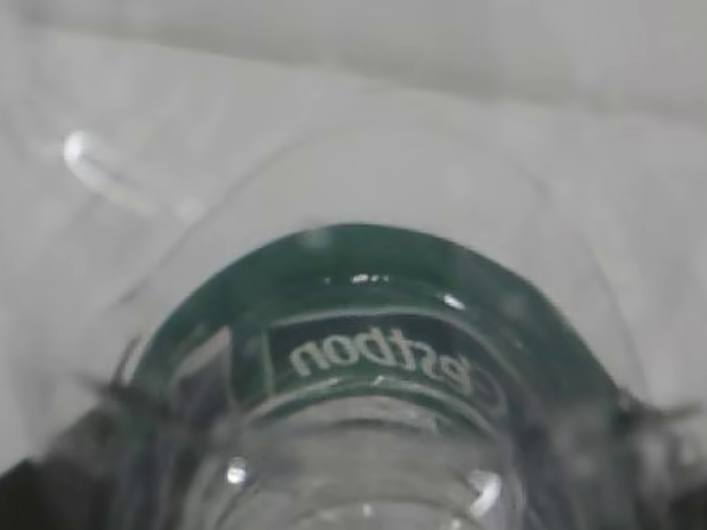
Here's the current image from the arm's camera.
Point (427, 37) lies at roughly 15 in from the camera.
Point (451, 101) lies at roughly 15 in from the camera.
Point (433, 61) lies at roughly 15 in from the camera.
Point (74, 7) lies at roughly 17 in from the camera.
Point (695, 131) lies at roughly 14 in from the camera.
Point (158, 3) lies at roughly 16 in from the camera.
